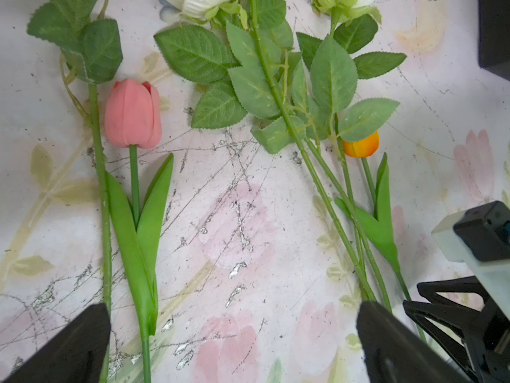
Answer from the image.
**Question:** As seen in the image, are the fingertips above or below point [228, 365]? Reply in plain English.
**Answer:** In the image, the fingertips are above point [228, 365].

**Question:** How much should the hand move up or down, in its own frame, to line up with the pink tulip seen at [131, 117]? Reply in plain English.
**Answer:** The TCP, moving up or down in the end effector's frame to center on the pink tulip seen at [131, 117], needs to go 3.9 cm up.

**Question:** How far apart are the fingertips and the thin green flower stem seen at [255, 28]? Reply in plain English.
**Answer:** The distance from the fingertips to the thin green flower stem seen at [255, 28] is 20.1 cm.

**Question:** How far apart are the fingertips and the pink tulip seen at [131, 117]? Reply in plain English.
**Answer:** The distance from the fingertips to the pink tulip seen at [131, 117] is 12.5 cm.

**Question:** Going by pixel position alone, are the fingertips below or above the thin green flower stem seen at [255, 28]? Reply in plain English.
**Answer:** In the photo, the fingertips are below the thin green flower stem seen at [255, 28].

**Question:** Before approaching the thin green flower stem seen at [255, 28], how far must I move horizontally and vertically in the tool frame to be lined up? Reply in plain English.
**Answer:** The in-plane displacement from the gripper axis to the thin green flower stem seen at [255, 28] amounts to 1.8 cm right and 8.5 cm up.

